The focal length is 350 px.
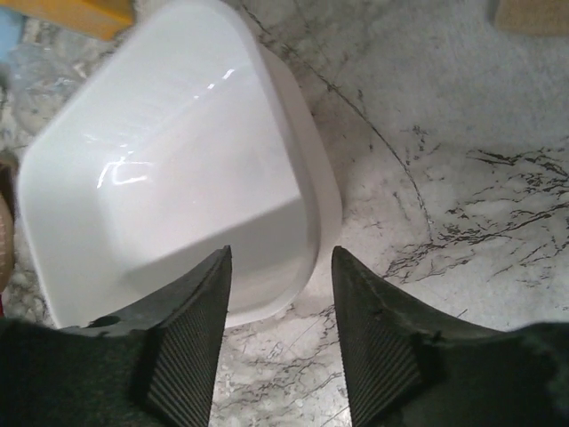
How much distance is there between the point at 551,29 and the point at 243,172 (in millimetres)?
176

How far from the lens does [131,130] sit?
0.882ft

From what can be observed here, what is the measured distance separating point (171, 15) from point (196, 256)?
0.17 m

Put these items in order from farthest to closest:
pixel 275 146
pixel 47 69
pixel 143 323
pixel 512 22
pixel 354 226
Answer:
1. pixel 47 69
2. pixel 275 146
3. pixel 354 226
4. pixel 512 22
5. pixel 143 323

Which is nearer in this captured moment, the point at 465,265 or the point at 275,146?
the point at 465,265

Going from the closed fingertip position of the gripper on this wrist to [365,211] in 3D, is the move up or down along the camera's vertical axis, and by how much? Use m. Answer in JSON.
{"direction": "up", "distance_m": 0.020}

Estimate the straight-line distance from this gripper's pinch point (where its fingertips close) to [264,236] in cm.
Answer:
8.9

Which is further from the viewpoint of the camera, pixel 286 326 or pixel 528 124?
pixel 286 326

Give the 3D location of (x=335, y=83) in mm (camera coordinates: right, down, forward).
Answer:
(28, -76, 201)

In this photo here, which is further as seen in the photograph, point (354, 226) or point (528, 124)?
point (354, 226)

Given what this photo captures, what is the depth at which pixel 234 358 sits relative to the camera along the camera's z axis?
26.3 centimetres

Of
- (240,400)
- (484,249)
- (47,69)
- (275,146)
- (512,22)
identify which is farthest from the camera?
(47,69)

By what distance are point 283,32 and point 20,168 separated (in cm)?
22.1

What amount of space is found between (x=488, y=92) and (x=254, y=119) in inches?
5.31

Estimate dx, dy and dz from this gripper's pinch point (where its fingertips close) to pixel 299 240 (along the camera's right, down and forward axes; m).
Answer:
(0.014, -0.002, 0.075)

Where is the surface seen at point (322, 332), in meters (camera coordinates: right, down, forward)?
(0.023, 0.075, 0.223)

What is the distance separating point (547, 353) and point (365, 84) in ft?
0.59

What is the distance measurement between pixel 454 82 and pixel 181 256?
0.22 meters

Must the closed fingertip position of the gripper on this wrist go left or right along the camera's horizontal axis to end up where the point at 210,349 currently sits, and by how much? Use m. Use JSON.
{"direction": "left", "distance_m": 0.018}

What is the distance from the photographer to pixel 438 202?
180mm

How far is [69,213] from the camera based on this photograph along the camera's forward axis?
0.29m

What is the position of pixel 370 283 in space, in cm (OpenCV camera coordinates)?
(2.4, 2.0, 10.1)

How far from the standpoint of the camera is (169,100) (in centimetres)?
24.8

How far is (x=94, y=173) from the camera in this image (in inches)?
12.14

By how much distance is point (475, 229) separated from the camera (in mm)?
173

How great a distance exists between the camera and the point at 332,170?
8.17 inches

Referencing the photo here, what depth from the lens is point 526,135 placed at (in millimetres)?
158
